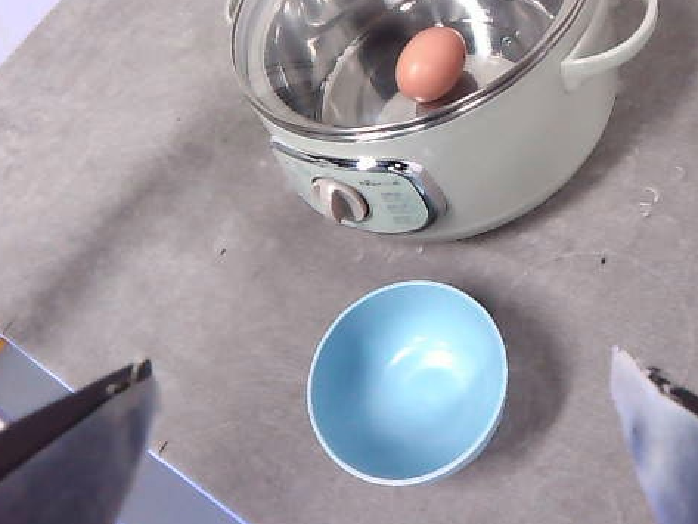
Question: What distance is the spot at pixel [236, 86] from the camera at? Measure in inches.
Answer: ~25.8 inches

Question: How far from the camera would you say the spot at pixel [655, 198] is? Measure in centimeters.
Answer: ~42.7 centimeters

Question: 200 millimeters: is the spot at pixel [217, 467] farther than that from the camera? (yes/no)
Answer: Yes

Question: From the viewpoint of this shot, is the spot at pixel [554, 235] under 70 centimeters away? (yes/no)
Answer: Yes

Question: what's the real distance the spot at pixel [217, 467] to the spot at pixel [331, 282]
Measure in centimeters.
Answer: ~15.0 centimeters

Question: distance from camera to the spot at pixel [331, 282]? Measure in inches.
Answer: ~19.7 inches

